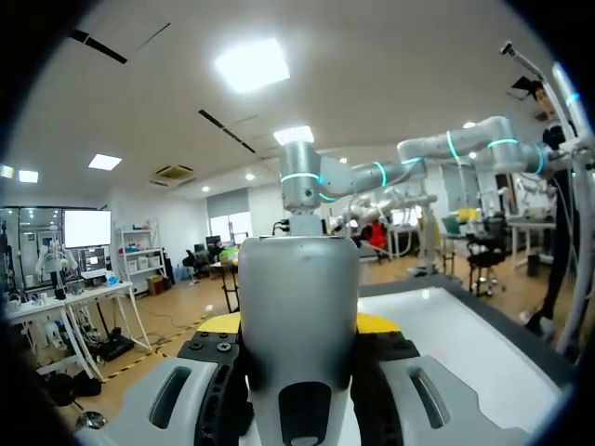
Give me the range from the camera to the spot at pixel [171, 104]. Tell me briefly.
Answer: Estimated at 1.51 m.
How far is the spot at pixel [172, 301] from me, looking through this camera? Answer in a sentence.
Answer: The camera is 2.88 m from the spot at pixel [172, 301].
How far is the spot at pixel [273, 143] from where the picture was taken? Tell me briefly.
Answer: About 3.34 m from the camera.
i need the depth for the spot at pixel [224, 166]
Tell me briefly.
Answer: Close to 3.94 m.
